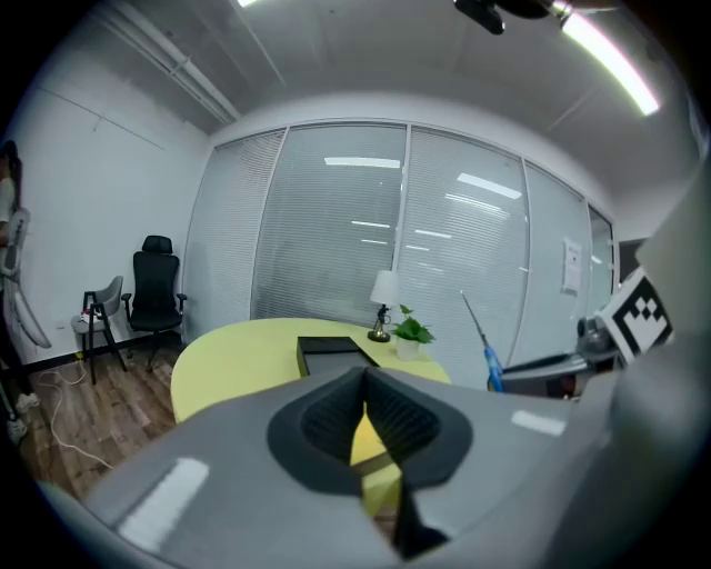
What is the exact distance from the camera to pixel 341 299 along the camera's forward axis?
1150 millimetres

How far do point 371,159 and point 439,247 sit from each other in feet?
2.765

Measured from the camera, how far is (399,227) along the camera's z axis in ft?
3.593

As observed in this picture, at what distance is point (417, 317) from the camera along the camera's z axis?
1098 mm

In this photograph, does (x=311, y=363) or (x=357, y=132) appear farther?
(x=357, y=132)

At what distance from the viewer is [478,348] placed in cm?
104.7

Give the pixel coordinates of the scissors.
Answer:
(491, 363)

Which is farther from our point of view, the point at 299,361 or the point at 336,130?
the point at 336,130

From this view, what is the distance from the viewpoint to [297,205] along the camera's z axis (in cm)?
118.3

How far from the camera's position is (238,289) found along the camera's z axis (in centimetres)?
124.0

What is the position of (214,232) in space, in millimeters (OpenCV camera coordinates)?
(-1371, -481, 1278)

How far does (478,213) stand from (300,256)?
135.7 centimetres

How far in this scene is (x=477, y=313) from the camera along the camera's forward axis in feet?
3.439

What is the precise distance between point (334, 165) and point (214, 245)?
1305 millimetres

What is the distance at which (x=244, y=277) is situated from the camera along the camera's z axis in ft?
4.035

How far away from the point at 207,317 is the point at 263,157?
64.10 inches

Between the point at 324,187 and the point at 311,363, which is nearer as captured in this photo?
the point at 311,363

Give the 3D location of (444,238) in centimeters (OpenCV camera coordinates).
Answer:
(60.0, -31.1, 107.1)
